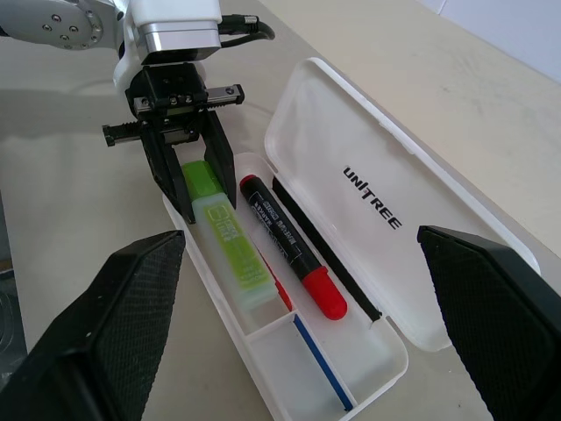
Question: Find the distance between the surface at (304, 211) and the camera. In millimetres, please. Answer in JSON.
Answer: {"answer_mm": 278}

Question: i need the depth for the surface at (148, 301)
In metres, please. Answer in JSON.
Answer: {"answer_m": 0.074}

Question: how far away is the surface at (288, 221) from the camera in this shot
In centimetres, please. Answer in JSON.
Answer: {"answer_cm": 25.7}

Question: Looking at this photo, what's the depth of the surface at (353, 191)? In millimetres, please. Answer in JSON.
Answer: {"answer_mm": 245}

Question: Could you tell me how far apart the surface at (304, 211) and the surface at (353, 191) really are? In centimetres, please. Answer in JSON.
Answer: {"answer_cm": 4.8}

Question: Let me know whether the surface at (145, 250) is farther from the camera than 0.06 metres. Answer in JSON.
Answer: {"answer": true}

